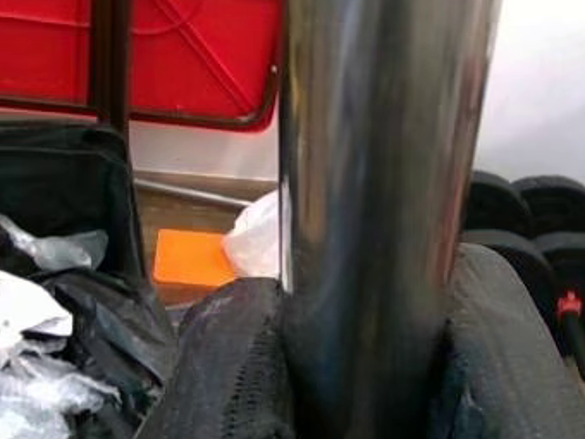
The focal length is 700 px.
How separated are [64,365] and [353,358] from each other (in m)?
0.59

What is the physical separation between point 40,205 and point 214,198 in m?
0.44

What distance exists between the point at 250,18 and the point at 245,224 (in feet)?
0.94

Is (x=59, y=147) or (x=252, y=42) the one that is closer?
(x=59, y=147)

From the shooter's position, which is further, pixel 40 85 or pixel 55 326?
pixel 40 85

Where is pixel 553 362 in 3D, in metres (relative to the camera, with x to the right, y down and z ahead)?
(0.026, 0.014, 0.072)

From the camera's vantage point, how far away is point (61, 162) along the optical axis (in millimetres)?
728

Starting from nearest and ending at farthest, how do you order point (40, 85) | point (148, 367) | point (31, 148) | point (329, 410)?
point (329, 410)
point (148, 367)
point (31, 148)
point (40, 85)

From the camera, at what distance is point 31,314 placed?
24.57 inches

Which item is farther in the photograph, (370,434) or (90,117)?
(90,117)

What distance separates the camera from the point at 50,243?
0.69m

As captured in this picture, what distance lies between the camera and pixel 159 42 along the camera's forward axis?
94.9cm

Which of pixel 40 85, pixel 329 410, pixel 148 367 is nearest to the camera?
pixel 329 410

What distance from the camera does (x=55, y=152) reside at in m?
0.72

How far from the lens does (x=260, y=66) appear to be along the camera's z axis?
3.266 feet

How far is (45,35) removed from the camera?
91.4 cm

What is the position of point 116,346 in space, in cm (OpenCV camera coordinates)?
(-15.3, 11.0, 59.8)

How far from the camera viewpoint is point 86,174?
2.437 feet

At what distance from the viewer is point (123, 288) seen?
63.5 cm

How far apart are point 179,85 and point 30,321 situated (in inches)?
18.53

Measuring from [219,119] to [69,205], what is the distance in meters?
0.33

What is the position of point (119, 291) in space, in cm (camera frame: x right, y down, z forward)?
(-15.8, 6.6, 63.1)

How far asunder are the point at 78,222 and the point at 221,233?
15.44 inches
